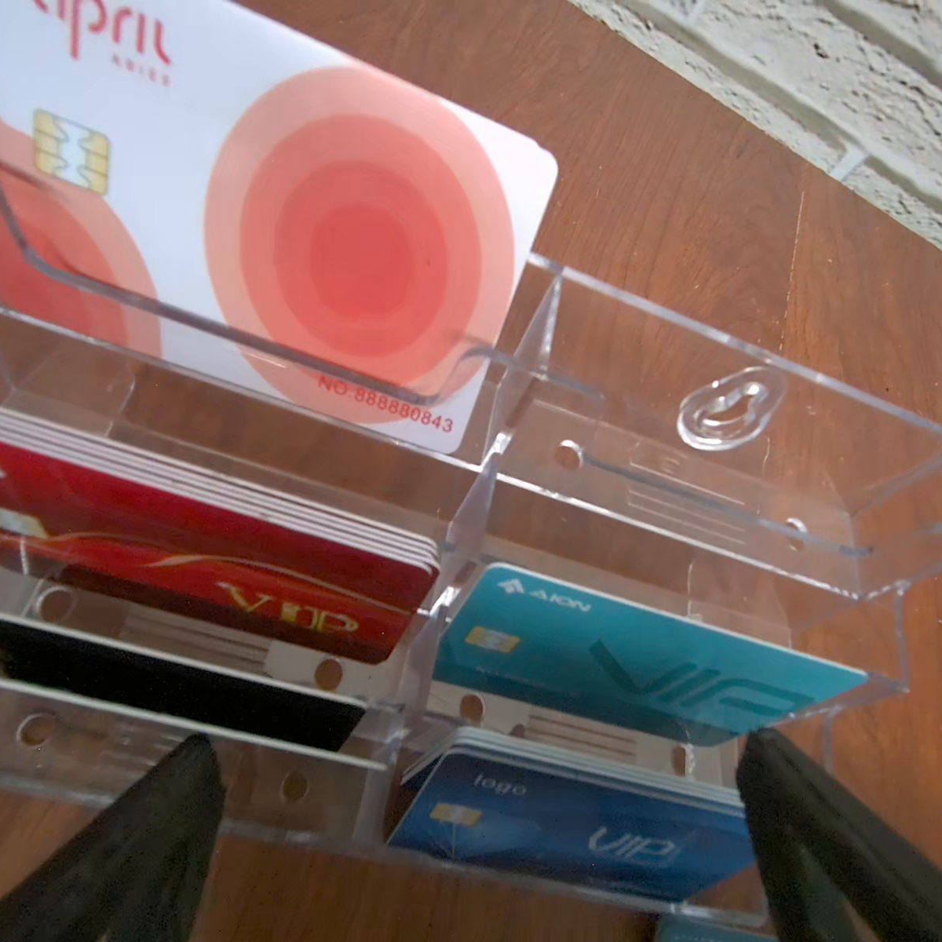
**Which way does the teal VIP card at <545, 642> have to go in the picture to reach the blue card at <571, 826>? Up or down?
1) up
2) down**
2)

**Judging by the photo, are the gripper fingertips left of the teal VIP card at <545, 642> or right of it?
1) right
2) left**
2)

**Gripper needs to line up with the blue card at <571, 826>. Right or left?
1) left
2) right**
2)

